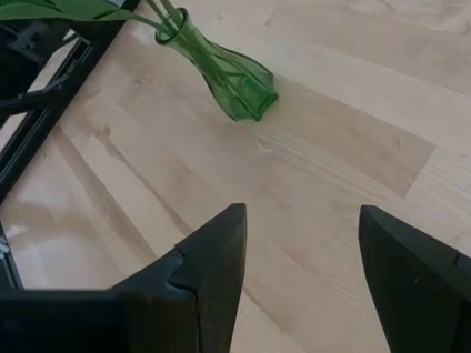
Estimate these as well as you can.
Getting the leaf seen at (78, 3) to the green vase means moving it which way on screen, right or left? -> right
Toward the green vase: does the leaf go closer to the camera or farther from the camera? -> farther
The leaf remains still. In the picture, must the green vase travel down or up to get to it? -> up
